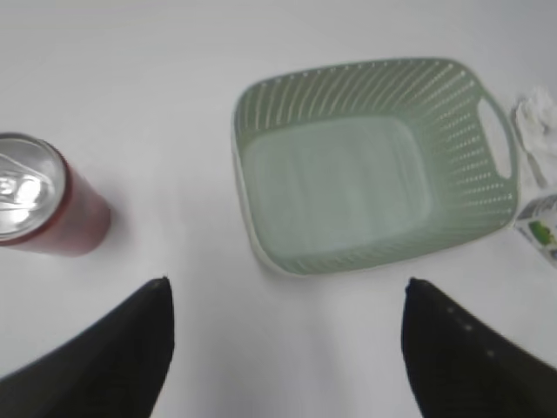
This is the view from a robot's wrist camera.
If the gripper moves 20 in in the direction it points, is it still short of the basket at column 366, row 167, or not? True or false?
False.
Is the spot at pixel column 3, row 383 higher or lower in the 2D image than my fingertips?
Lower.
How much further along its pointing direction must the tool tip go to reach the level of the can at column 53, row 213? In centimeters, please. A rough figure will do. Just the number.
11
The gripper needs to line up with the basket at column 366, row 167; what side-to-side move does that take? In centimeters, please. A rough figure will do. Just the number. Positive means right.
+7
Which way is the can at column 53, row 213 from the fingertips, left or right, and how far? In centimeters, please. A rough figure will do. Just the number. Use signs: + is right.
-12
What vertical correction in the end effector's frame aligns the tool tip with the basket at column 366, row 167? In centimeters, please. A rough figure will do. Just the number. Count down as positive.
+3
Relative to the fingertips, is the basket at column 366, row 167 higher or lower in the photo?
Higher.
